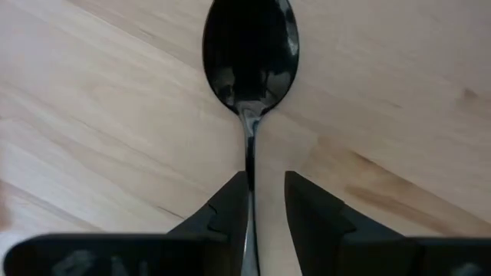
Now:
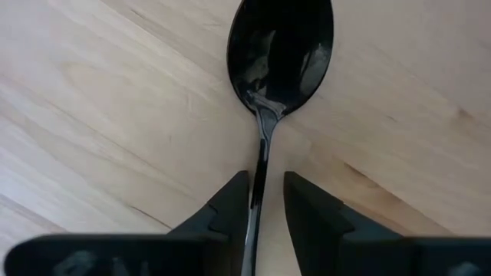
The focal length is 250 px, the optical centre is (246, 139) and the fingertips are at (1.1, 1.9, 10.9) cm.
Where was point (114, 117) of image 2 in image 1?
[133, 127]
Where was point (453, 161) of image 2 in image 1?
[462, 142]
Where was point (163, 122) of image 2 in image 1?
[175, 127]
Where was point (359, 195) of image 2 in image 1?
[368, 182]
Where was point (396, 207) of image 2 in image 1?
[408, 191]
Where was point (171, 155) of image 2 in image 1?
[185, 156]
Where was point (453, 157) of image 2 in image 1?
[461, 138]
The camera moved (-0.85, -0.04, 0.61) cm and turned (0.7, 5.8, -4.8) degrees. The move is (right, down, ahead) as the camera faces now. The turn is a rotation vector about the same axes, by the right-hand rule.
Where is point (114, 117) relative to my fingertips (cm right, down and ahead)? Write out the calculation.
Match in image 1: (133, 127)
Lens distortion: small
Without the rotation = (133, 127) rotated by (-0.7, -5.8, 4.8) degrees = (102, 119)
Shift in x = 102 - 114 = -12 px
Pixels from centre = 102 - 246 = -144 px
Depth = (focal length * move right - pixels from centre * move ahead) / shift = (250 * (-0.85) - (-144) * 0.61) / (-12) = (-212.5 - (-87.84)) / (-12) = -124.66 / (-12) = 10.4 cm
Right of the camera = (x - centre x) * depth / focal length = (114 - 246) * 10.4 / 250 = -5.5 cm
Down from the camera = (y - centre y) * depth / focal length = (117 - 139) * 10.4 / 250 = -0.9 cm
From the fingertips = (right, down, depth) - fingertips = (-5.5, -0.9, 10.4) - (1.1, 1.9, 10.9) = (-6.6, -2.8, -0.5) cm
Between the fingers? no
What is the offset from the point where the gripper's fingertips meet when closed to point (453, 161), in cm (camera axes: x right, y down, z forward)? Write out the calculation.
Match in image 1: (462, 142)
Lens distortion: small
Without the rotation = (462, 142) rotated by (-0.7, -5.8, 4.8) degrees = (420, 160)
Shift in x = 420 - 453 = -33 px
Pixels from centre = 420 - 246 = 174 px
Depth = (focal length * move right - pixels from centre * move ahead) / shift = (250 * (-0.85) - 174 * 0.61) / (-33) = (-212.5 - 106.14) / (-33) = -318.64 / (-33) = 9.7 cm
Right of the camera = (x - centre x) * depth / focal length = (453 - 246) * 9.7 / 250 = 8.0 cm
Down from the camera = (y - centre y) * depth / focal length = (161 - 139) * 9.7 / 250 = 0.9 cm
From the fingertips = (right, down, depth) - fingertips = (8.0, 0.9, 9.7) - (1.1, 1.9, 10.9) = (6.9, -1.0, -1.2) cm
Between the fingers? no
